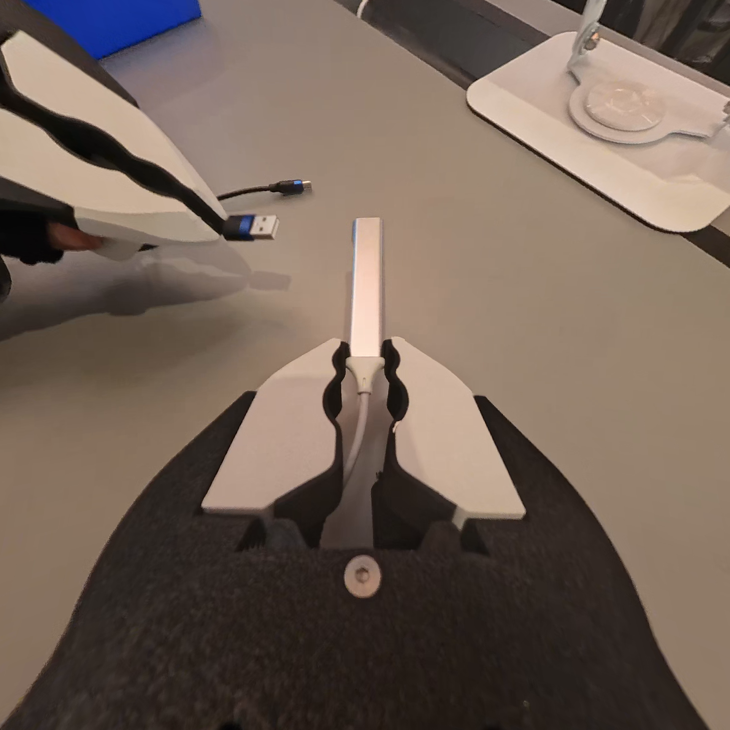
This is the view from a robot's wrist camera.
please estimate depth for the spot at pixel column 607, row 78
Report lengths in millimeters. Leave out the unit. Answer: 276
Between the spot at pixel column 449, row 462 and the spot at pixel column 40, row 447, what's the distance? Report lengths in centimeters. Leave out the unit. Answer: 24.5
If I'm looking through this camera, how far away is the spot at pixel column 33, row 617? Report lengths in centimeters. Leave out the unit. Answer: 15.4
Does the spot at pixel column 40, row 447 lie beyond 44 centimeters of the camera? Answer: No.
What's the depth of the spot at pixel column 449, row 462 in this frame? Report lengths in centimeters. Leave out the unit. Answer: 7.3
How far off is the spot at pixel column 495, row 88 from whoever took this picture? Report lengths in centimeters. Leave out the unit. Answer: 28.3
